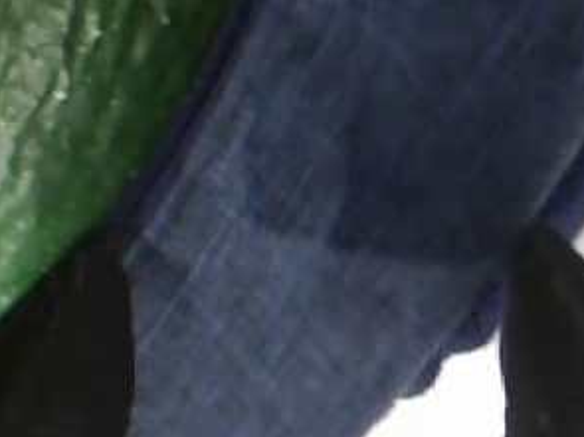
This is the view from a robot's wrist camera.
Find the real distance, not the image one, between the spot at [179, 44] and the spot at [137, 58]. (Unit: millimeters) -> Around 6 millimeters.
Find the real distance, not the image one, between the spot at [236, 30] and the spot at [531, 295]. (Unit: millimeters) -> Around 47 millimeters.
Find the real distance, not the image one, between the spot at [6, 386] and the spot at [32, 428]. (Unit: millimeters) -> Around 4 millimeters.
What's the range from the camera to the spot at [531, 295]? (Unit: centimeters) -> Around 10 centimeters.
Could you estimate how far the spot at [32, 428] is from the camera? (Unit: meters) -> Around 0.09 meters.
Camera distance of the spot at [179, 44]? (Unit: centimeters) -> Around 12 centimeters.
